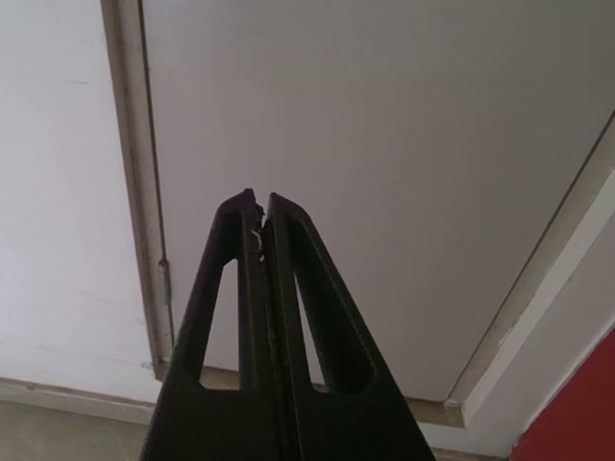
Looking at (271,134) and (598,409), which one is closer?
(271,134)

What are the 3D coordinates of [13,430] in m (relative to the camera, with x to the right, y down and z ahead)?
(-0.602, 0.410, 1.126)

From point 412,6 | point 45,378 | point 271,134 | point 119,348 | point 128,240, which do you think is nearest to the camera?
point 412,6

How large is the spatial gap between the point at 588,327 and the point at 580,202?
0.202 m

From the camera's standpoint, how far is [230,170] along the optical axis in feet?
2.438

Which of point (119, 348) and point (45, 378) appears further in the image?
point (45, 378)

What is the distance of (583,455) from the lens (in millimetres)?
868

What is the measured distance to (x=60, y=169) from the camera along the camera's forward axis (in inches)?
28.01

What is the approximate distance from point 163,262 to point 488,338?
1.657 feet

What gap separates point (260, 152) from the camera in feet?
2.369

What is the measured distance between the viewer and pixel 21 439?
1.115m

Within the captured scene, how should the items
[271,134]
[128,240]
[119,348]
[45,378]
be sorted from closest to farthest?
1. [271,134]
2. [128,240]
3. [119,348]
4. [45,378]

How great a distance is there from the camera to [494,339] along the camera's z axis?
0.952m

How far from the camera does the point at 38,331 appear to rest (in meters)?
0.979

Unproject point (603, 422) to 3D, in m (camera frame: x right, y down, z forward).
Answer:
(0.373, 0.248, 0.837)

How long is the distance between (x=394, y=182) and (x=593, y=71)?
228mm

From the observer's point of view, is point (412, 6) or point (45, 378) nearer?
point (412, 6)

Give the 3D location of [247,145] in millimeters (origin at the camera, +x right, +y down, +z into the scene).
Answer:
(-76, -103, 714)

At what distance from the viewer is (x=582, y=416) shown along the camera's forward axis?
888 mm

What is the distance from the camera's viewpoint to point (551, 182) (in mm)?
737

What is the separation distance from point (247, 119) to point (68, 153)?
0.732 ft

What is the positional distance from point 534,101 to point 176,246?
1.605 ft

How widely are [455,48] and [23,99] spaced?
1.531ft
